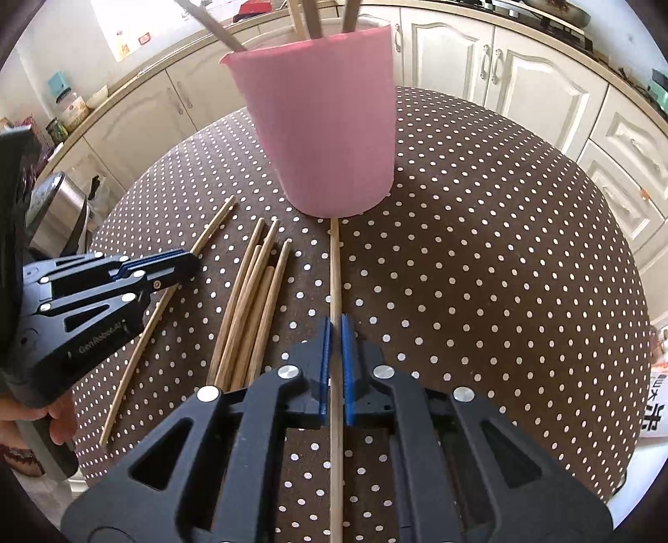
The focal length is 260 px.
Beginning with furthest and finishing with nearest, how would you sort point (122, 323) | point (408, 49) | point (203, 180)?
point (408, 49)
point (203, 180)
point (122, 323)

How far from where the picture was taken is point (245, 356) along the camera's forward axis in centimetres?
12.1

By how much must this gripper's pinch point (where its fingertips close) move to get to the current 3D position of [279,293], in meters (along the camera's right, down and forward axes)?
(-0.032, -0.018, 0.010)

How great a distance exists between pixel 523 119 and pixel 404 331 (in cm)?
93.3

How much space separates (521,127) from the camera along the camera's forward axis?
187 mm

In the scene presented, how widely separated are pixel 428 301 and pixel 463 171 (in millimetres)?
105

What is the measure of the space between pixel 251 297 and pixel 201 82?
3.347 ft

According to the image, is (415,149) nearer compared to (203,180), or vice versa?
(415,149)

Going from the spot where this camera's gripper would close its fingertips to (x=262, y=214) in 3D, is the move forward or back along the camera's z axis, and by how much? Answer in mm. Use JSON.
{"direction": "forward", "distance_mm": 41}

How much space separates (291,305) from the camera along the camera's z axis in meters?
0.135

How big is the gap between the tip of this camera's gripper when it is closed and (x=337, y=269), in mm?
33

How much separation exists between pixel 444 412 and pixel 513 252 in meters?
0.111

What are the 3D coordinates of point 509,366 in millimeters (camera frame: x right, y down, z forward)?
(87, 53, 99)

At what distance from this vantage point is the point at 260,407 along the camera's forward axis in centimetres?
6.1

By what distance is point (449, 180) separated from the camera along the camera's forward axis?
6.39 inches

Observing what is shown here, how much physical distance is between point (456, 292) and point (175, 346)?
166 millimetres

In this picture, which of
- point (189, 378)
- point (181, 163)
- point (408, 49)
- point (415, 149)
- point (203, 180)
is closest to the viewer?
point (189, 378)

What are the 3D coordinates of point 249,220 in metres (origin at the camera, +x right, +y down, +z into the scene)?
(-0.060, -0.027, 0.170)

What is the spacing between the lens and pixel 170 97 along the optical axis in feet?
2.218

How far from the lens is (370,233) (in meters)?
0.150

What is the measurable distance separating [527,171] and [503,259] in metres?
0.096

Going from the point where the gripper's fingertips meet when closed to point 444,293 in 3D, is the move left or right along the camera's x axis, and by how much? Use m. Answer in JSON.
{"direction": "right", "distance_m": 0.055}

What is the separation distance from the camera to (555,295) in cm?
10.9

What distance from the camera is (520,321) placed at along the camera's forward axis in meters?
0.108

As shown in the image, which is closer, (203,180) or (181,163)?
(203,180)

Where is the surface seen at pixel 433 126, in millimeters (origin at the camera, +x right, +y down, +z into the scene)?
(86, -117, 194)
